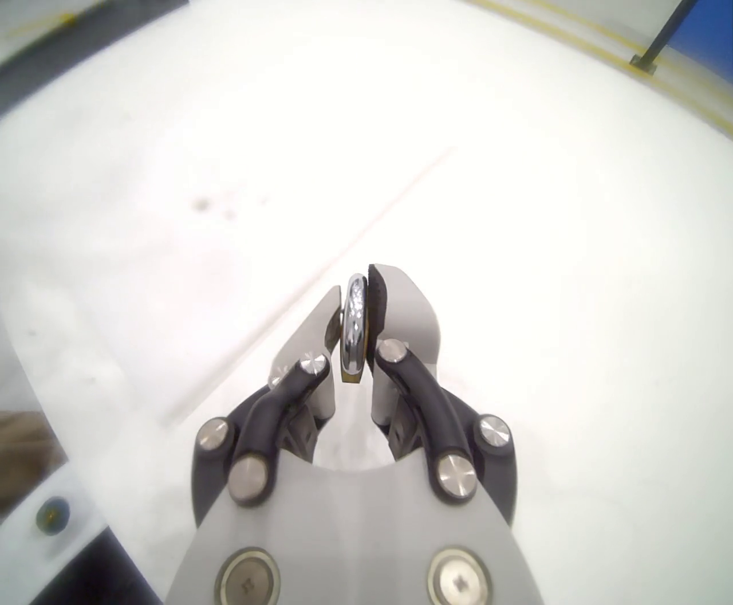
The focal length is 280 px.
estimated 3D distance, the point at 109,112 to the point at 378,260: 34 centimetres
distance the point at 418,262 to the point at 647,129: 28 centimetres
depth at the point at 418,262: 20 centimetres
further back: the point at 577,162 or the point at 185,450: the point at 577,162
